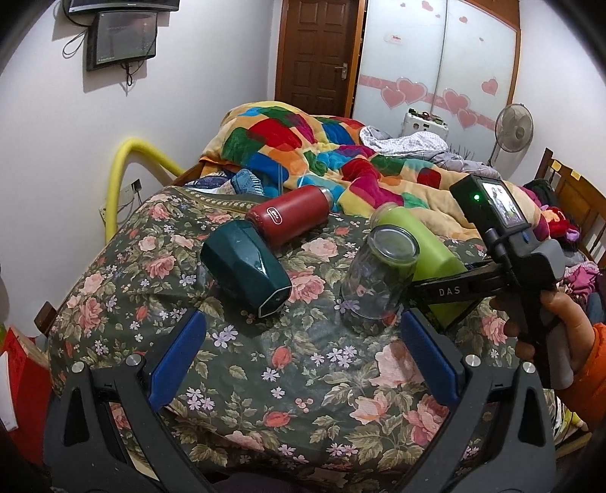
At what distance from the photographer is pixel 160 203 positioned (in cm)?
43.8

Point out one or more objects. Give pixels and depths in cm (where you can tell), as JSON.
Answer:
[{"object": "red flask", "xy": [292, 216], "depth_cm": 29.3}, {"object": "yellow padded rail", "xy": [121, 171], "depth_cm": 85.8}, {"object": "dark teal cup", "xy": [246, 266], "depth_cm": 21.2}, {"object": "floral bedspread", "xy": [303, 364], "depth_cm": 20.3}, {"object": "clear glass", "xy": [375, 277]}, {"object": "crumpled patchwork quilt", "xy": [341, 159], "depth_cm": 76.8}]

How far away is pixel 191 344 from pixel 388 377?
0.19 meters

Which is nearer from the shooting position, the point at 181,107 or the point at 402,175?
the point at 402,175

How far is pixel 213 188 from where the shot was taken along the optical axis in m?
0.64

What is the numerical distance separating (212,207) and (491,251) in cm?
57.8

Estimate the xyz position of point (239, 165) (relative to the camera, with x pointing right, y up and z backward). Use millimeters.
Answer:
(-196, 242, -670)

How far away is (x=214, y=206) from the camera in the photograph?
563mm

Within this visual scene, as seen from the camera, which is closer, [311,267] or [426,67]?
[311,267]

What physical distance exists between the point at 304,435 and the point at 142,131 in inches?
56.47

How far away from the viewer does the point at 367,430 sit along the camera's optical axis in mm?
154

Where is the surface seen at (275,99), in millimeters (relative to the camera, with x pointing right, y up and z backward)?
(-345, 1792, -2466)

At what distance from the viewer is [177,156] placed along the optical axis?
1327 mm

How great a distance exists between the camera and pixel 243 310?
24.3cm

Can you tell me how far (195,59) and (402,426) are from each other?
1908mm

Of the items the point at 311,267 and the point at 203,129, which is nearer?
the point at 311,267

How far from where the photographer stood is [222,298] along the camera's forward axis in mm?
252

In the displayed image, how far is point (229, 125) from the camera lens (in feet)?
2.45
